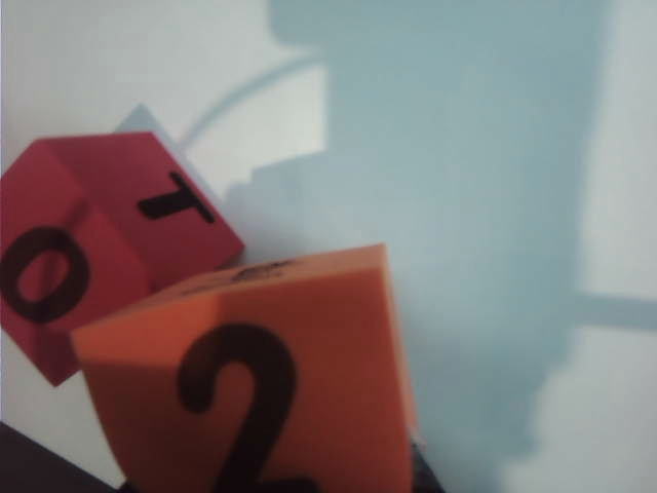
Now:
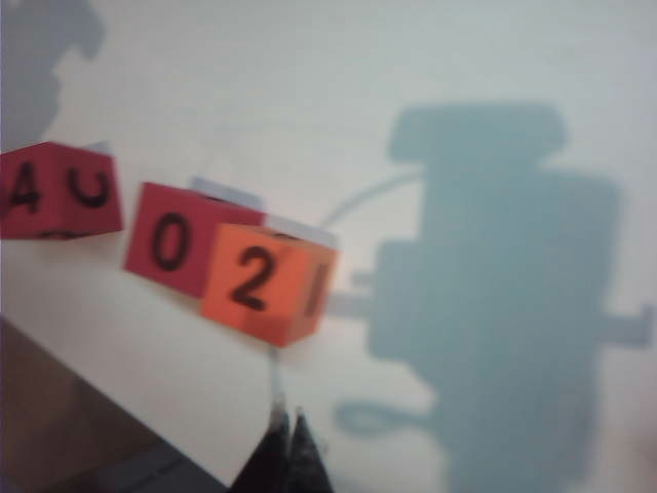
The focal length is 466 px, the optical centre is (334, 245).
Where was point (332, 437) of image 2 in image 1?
hidden
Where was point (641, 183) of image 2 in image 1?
out of view
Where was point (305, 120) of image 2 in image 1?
out of view
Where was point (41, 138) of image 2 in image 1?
out of view
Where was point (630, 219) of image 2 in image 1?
out of view
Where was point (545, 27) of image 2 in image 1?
out of view
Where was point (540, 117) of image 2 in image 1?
out of view
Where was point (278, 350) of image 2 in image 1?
hidden
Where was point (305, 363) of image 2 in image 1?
hidden
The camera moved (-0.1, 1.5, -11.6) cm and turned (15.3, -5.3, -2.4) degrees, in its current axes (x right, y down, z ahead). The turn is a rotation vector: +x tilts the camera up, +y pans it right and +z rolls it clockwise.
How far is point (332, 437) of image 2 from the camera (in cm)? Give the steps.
Match in image 1: hidden, so can't triangulate
Depth ≈ 27.5 cm
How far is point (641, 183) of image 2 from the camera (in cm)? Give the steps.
Match in image 1: out of view, so can't triangulate
Depth ≈ 23.0 cm
